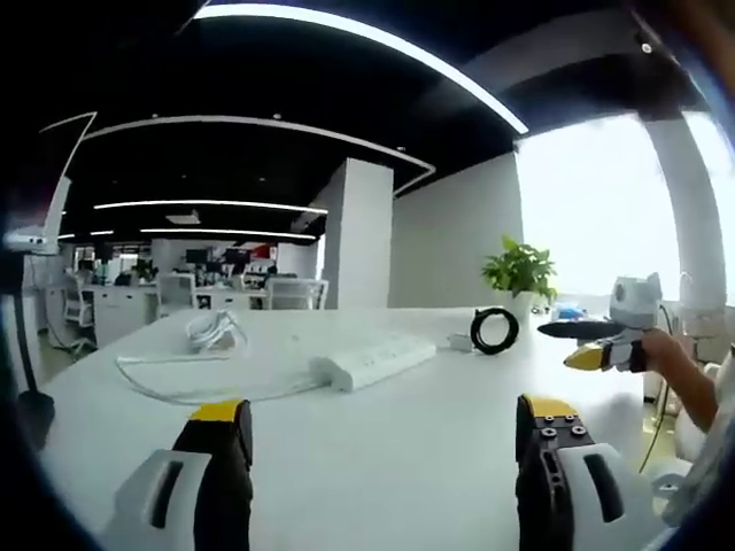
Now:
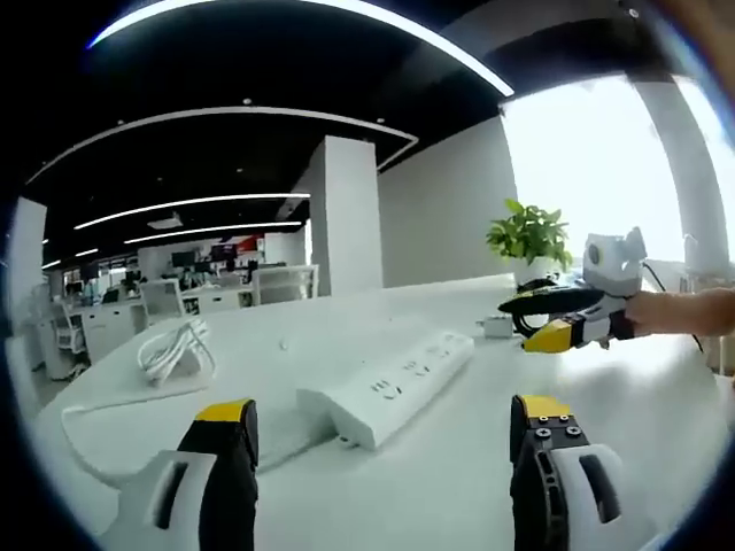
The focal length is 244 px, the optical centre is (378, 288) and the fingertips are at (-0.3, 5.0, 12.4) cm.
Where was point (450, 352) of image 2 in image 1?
[415, 350]
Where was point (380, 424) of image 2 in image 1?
[358, 375]
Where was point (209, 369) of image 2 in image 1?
[242, 345]
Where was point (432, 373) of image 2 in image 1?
[397, 359]
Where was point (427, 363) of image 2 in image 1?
[396, 352]
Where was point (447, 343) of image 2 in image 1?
[414, 345]
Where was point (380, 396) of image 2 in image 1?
[361, 363]
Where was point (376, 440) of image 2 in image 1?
[354, 385]
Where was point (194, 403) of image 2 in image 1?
[231, 365]
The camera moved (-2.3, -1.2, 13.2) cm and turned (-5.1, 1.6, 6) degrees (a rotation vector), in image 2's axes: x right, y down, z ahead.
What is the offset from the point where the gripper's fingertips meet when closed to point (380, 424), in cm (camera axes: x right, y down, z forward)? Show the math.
In image 1: (358, 375)
Lens distortion: too large to triangulate
Depth: about 14.9 cm
Right of the camera: about 0.2 cm
Down from the camera: about 9.4 cm
From the fingertips = (right, down, depth) - fingertips = (0.2, 9.4, 14.9) - (-0.3, 5.0, 12.4) = (0.5, 4.4, 2.5) cm
Between the fingers? no
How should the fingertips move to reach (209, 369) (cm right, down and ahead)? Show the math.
In image 1: (242, 345)
Lens distortion: too large to triangulate
Depth: about 25.0 cm
Right of the camera: about -22.1 cm
Down from the camera: about 10.6 cm
From the fingertips = (right, down, depth) - fingertips = (-22.1, 10.6, 25.0) - (-0.3, 5.0, 12.4) = (-21.8, 5.6, 12.6) cm
Between the fingers? no
